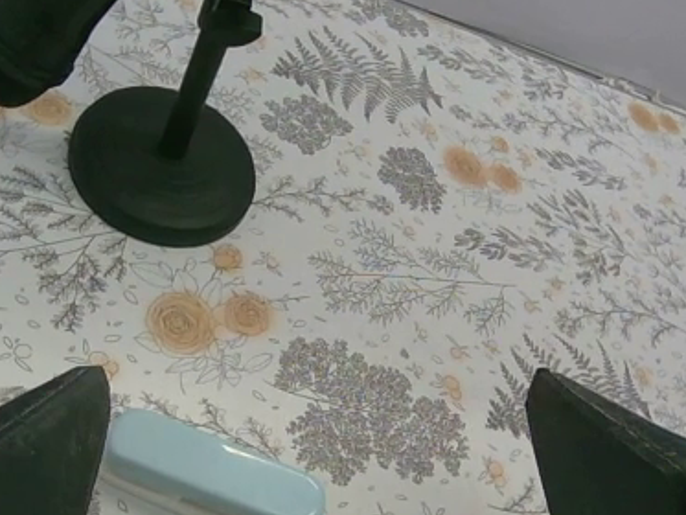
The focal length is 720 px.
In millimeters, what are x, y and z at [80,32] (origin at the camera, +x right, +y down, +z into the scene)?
(-119, -102, 329)

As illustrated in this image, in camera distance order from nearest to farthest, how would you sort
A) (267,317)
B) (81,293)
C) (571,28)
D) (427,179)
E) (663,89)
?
(81,293)
(267,317)
(427,179)
(571,28)
(663,89)

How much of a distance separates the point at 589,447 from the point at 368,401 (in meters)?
0.318

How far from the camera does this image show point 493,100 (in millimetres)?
660

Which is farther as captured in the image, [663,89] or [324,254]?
[663,89]

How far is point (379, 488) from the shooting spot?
40.1cm

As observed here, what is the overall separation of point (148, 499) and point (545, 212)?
40.3 cm

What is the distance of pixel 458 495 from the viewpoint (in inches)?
16.61

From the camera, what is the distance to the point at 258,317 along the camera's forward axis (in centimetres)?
42.6

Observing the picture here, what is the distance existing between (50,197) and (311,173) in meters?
0.178

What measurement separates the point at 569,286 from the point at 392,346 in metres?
0.186

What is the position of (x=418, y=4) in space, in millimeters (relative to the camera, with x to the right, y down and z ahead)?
(73, -244, 714)

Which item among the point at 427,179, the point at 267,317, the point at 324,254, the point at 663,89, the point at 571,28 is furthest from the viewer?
the point at 663,89

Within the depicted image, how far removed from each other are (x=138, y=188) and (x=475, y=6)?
1.449 feet

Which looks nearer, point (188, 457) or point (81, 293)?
point (188, 457)

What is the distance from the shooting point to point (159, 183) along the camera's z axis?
42.5 centimetres

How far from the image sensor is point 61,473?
121 mm

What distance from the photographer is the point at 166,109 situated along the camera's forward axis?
45.4 centimetres

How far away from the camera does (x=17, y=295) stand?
0.367 meters

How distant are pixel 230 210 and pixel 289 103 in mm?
129

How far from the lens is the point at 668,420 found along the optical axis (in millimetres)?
540

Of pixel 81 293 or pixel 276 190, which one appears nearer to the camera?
pixel 81 293

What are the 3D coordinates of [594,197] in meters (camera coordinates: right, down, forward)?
(0.224, -0.053, 0.649)
